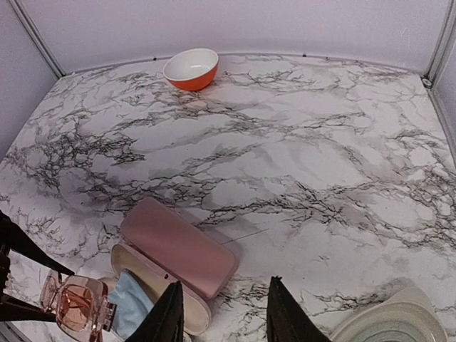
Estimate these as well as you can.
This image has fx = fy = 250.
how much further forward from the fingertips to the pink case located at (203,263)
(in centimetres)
13.5cm

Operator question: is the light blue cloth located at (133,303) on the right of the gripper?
no

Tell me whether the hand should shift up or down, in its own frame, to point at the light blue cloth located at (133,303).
down

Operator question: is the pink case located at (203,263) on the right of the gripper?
no

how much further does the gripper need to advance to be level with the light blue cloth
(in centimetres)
10.4cm

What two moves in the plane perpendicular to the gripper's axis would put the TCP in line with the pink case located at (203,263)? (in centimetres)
left: 2.2cm, down: 13.1cm

